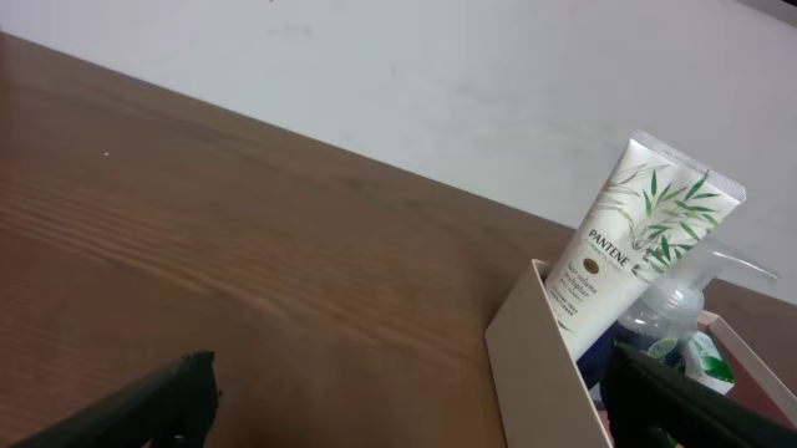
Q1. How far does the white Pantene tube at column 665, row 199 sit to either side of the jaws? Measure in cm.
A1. right by 15.8

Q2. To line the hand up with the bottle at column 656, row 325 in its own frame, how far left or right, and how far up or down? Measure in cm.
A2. right by 18.3; down by 11.9

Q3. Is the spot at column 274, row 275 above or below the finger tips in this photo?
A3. above

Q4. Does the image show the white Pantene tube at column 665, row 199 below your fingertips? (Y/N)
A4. N

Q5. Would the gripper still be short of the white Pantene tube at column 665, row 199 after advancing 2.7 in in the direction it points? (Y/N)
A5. Y

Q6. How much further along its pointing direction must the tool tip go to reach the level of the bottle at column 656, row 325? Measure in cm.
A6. 15.6

